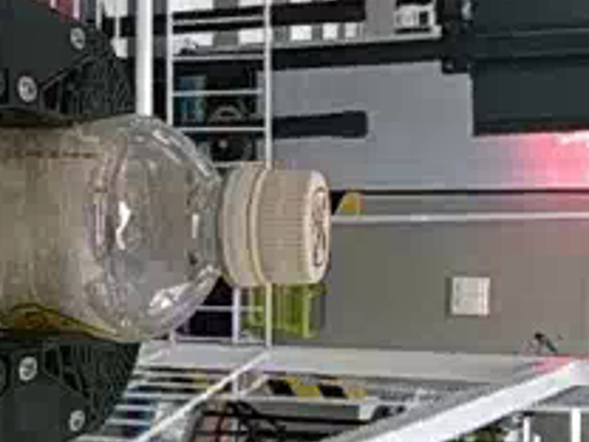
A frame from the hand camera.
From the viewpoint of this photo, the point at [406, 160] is 7 ft away.
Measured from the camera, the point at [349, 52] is 4 ft away.
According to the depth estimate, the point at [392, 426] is 1 ft from the camera.
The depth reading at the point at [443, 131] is 7 ft.
